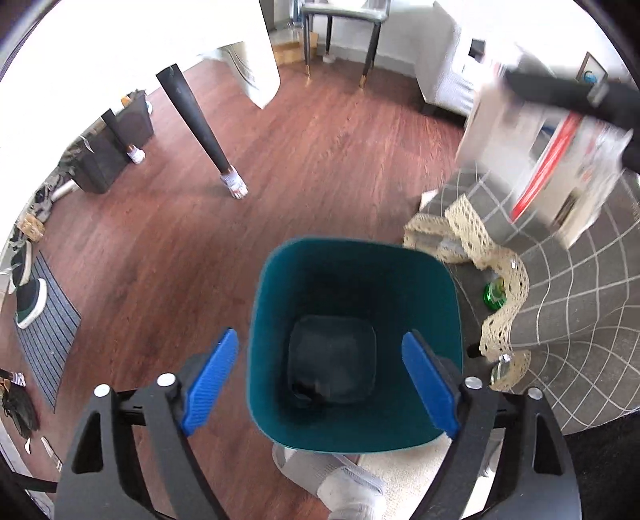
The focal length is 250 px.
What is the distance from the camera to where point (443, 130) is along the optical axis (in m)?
0.874

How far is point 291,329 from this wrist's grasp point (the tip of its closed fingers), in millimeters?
362

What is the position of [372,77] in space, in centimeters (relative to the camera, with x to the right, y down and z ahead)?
(31.0, -105.8, 106.9)

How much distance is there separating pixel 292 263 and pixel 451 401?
24.5cm

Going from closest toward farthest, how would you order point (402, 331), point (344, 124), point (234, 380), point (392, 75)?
point (402, 331) → point (234, 380) → point (344, 124) → point (392, 75)

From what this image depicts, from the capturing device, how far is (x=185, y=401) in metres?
0.062

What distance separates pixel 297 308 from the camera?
44.9cm

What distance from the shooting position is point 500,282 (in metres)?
0.360

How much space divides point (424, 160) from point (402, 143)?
0.106m

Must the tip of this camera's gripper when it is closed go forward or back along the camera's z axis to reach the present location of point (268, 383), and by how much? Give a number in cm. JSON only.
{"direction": "forward", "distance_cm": 15.9}

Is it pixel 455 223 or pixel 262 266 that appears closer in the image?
pixel 455 223

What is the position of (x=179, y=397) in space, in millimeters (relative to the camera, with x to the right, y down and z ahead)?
(-46, 44, 63)

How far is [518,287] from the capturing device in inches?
8.27

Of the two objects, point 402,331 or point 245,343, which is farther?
point 245,343

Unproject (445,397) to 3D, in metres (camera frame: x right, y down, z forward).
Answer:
(0.043, 0.045, 0.066)

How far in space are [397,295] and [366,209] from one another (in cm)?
34.1

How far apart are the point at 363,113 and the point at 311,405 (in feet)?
3.352

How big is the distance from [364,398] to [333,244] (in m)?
0.340

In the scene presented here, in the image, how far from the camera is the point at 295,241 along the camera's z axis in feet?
0.847

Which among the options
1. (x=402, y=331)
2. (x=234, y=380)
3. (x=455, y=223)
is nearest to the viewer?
(x=455, y=223)

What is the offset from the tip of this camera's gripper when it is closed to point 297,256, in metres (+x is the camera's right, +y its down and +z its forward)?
(-0.023, -0.044, 0.153)

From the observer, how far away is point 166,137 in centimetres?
76.5

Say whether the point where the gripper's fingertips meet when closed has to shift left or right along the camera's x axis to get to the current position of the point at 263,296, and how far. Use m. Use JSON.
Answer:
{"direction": "left", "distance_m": 0.055}

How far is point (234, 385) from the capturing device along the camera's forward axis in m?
0.444

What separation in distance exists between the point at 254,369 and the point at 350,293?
22.2 cm

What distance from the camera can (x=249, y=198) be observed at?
0.640 metres

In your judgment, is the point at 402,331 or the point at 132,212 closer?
the point at 402,331
